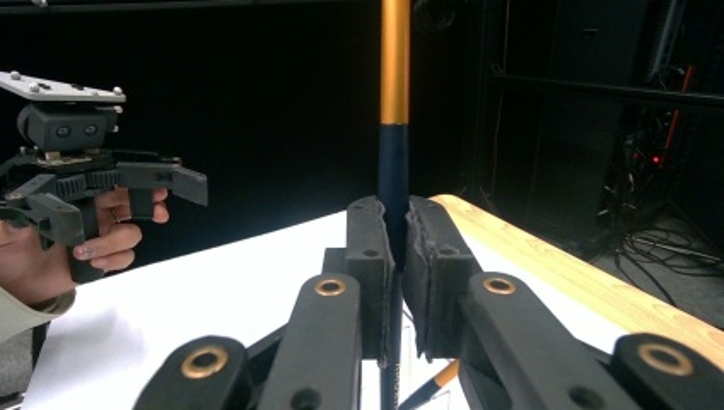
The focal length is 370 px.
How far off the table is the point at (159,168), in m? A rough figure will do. 0.17 metres
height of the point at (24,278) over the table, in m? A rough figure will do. 0.10 metres
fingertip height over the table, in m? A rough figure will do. 0.23 metres
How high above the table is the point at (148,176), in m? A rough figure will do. 0.17 metres
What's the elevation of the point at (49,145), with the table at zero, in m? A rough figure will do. 0.21 metres
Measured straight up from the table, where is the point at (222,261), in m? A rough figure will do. 0.00 metres
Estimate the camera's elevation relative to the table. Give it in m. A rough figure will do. 0.28 metres
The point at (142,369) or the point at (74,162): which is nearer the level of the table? the point at (142,369)
